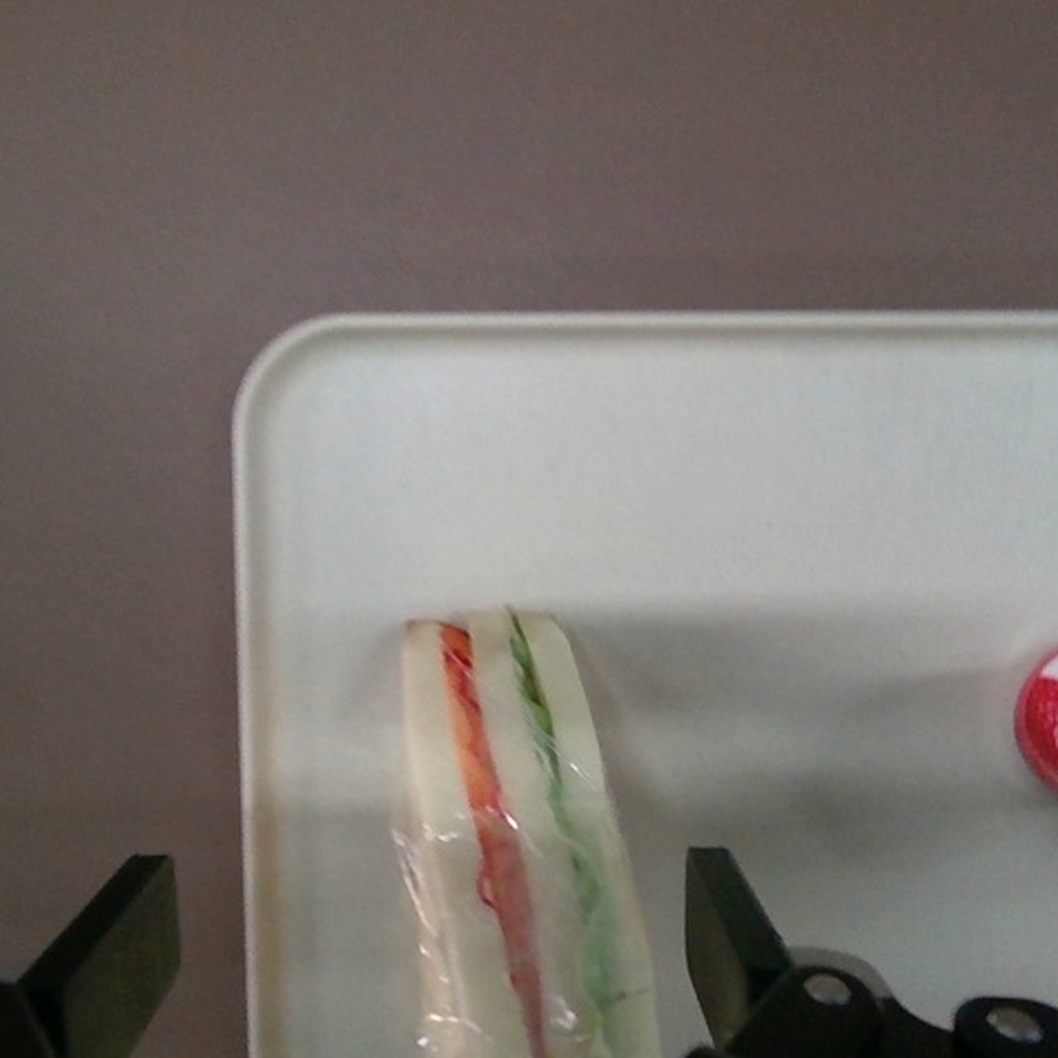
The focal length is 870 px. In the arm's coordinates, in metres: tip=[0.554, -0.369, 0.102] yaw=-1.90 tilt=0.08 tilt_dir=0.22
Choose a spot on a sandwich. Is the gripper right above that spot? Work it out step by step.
Sandwich: at (520, 860)
Going straight down, the gripper lands at: (447, 746)
Offset right in the picture ≈ 0.018 m
Offset up in the picture ≈ -0.019 m
Picture right, in the arm's axes = (cos(yaw), sin(yaw)) = (cos(-1.90), sin(-1.90)) = (-0.323, -0.946)
Picture up, in the arm's axes = (-sin(yaw), cos(yaw)) = (0.946, -0.323)
Move = offset right × picture right + offset up × picture up = 0.018 × (-0.323, -0.946) + (-0.019) × (0.946, -0.323) = (-0.024, -0.011) m
Target = tip + move = (0.554, -0.369) + (-0.024, -0.011) = (0.530, -0.380) m
Length of the move = √((-0.024)² + (-0.011)²) = 0.026 m
Lined up (within 0.02 m)? 0.026 ≥ 0.02, so no
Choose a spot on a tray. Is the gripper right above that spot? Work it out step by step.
Tray: at (838, 500)
Going straight down, the gripper lands at: (447, 746)
Offset right in the picture ≈ 0.112 m
Offset up in the picture ≈ 0.056 m
Picture right, in the arm's axes = (cos(yaw), sin(yaw)) = (cos(-1.90), sin(-1.90)) = (-0.323, -0.946)
Picture up, in the arm's axes = (-sin(yaw), cos(yaw)) = (0.946, -0.323)
Move = offset right × picture right + offset up × picture up = 0.112 × (-0.323, -0.946) + 0.056 × (0.946, -0.323) = (0.017, -0.124) m
Target = tip + move = (0.554, -0.369) + (0.017, -0.124) = (0.571, -0.493) m
Length of the move = √(0.017² + (-0.124)²) = 0.125 m
Lined up (within 0.02 m)? 0.125 ≥ 0.02, so no
